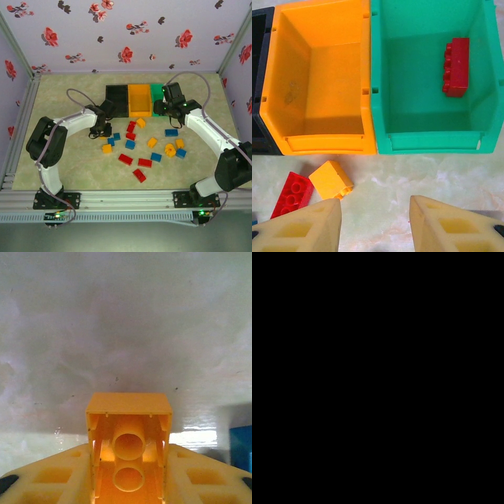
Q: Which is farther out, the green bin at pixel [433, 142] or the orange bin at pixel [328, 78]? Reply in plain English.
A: That's the orange bin.
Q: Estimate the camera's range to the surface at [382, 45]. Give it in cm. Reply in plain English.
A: The depth is 21.9cm.
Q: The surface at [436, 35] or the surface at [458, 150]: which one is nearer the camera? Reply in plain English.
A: It looks like the surface at [458, 150] is nearer.
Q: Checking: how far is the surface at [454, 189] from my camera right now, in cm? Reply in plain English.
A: I'd say 23.9cm.
